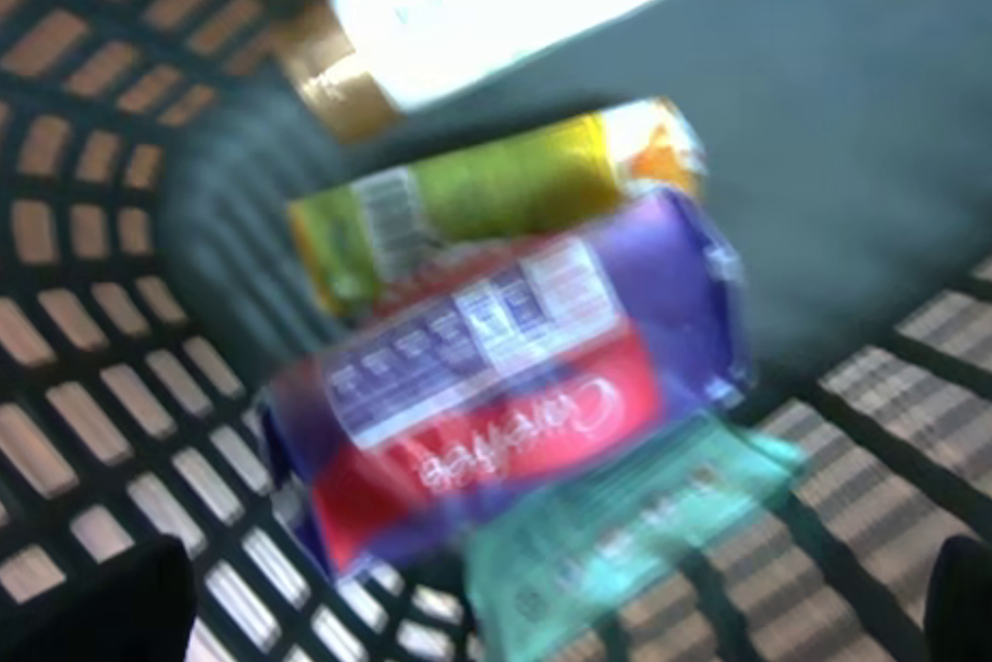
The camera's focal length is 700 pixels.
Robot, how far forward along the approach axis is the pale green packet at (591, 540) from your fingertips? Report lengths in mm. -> About 116 millimetres.
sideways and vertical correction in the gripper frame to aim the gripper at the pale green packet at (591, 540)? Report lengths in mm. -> 16 millimetres to the right, 101 millimetres down.
